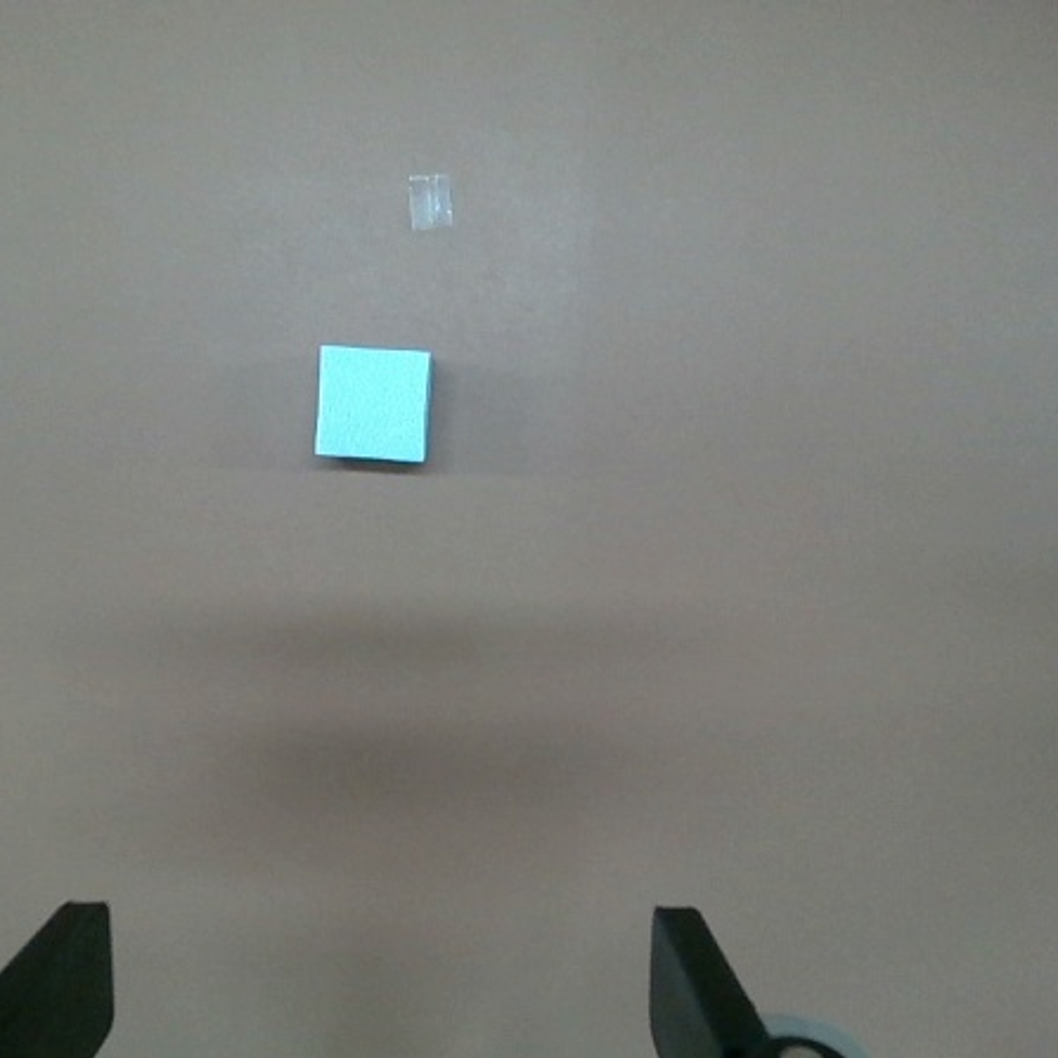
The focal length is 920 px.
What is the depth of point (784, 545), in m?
0.579
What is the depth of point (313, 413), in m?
0.564
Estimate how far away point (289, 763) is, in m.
0.609
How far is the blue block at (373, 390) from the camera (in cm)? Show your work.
Real size ≈ 6.0 cm
Edge pixels: (369, 457), (376, 349)
Size in pixels = √((376 - 369)² + (457 - 349)²) = 108 px
Depth = focal length · real size / size in pixels = 920 · 6.0 / 108 = 51.1 cm
